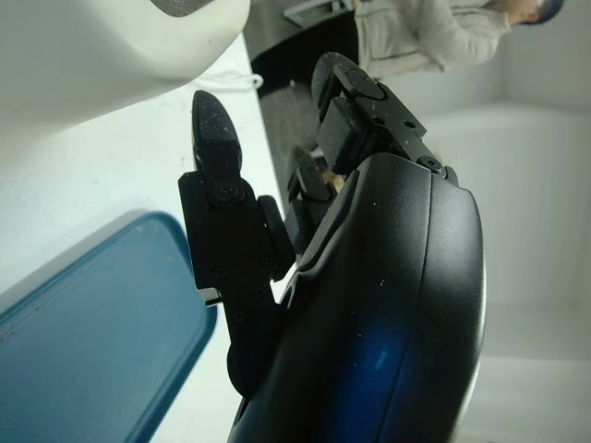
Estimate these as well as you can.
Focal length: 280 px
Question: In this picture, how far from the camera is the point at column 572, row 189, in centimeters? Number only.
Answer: 243.2

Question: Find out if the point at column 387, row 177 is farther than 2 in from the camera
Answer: Yes

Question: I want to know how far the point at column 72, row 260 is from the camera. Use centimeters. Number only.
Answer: 19.4

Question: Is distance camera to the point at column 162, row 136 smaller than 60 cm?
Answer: Yes

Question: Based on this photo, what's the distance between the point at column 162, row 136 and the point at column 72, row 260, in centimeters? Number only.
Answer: 14.0

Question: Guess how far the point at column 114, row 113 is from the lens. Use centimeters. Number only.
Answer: 23.3

